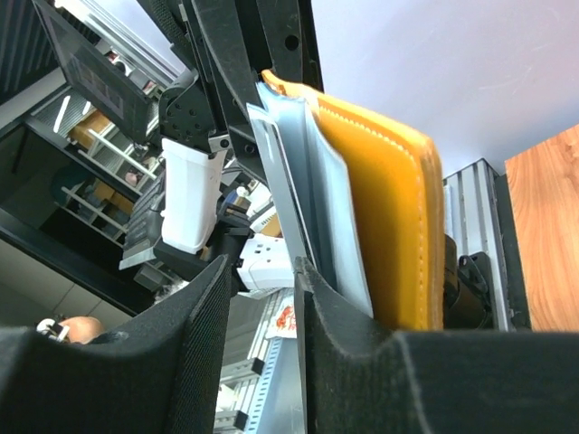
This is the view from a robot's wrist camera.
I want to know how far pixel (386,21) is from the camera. Around 56.1cm.
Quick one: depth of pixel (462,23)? Around 53.9cm.
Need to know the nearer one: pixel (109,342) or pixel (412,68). Pixel (109,342).
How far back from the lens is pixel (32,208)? Around 385.3cm.
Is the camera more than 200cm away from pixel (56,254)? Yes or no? Yes.
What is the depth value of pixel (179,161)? Around 38.6cm.
